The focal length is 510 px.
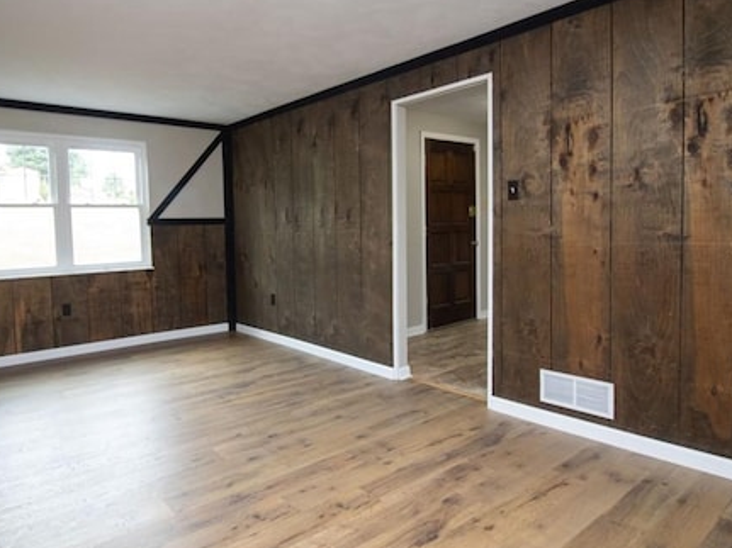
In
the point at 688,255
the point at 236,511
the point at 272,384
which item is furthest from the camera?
the point at 272,384

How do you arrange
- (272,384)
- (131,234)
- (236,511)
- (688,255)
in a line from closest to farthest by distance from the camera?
1. (236,511)
2. (688,255)
3. (272,384)
4. (131,234)

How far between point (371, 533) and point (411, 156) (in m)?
4.21

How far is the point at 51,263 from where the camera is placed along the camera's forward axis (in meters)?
4.67

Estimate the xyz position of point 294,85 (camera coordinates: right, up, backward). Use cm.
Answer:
(-64, 165, -433)

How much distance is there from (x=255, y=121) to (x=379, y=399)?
11.2 feet

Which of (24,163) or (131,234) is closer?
(24,163)

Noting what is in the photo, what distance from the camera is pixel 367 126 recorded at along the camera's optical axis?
427 cm

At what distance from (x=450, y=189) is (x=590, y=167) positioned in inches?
124

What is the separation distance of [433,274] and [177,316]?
118 inches

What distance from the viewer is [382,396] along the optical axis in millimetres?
3831

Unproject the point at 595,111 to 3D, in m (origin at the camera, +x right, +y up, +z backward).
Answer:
(1.26, 0.92, -2.98)

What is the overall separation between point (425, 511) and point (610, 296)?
159cm

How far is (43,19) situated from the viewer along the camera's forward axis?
2.64m

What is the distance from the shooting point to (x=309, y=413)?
346cm

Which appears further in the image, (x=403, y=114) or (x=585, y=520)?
(x=403, y=114)

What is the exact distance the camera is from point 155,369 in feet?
14.4

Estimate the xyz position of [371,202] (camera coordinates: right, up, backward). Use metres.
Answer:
(0.02, 0.61, -4.32)

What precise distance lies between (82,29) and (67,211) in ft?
7.98

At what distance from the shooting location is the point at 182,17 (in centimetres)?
277

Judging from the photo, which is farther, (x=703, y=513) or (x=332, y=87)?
(x=332, y=87)

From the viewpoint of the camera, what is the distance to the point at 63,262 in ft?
15.5

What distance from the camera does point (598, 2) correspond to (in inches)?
113
